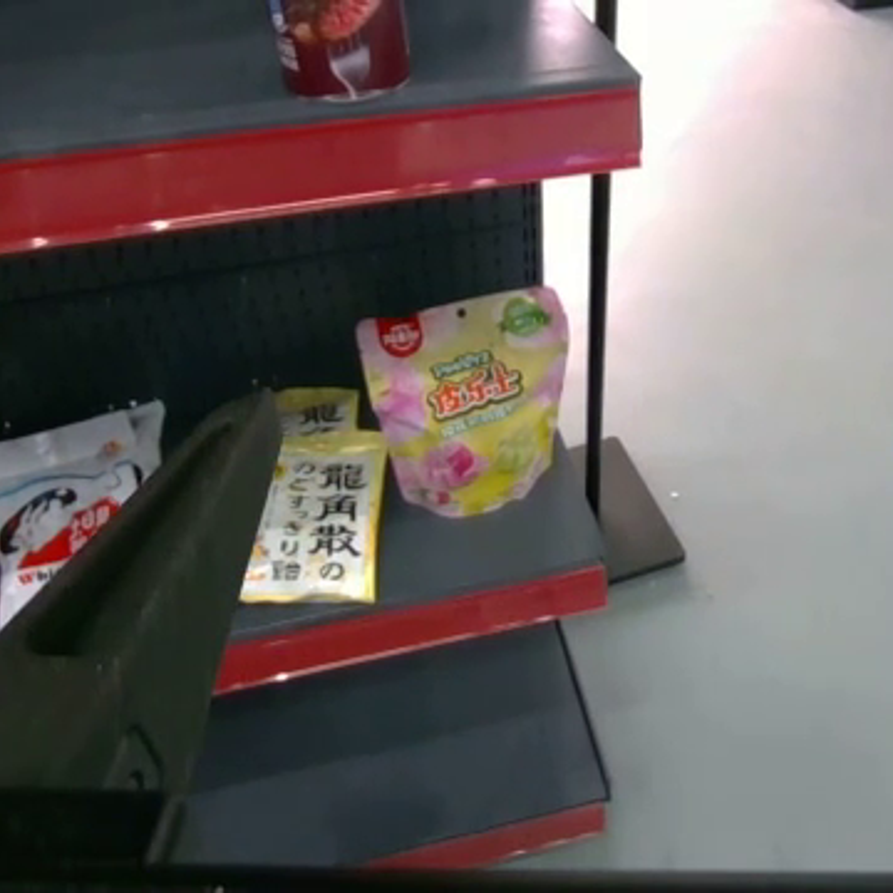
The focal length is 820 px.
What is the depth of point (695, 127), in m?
2.570
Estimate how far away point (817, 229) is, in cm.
216.3
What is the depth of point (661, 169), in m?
2.378
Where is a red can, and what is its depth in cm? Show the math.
Position in the image: (355, 70)
Endpoints: (279, 50), (408, 50)
Size in pixels = 408 - 279 = 129 px
Physical size ≈ 6.4 cm
Distance from the camera = focal length * physical size / size in pixels = 820 * 6.4 / 129 = 40.7 cm
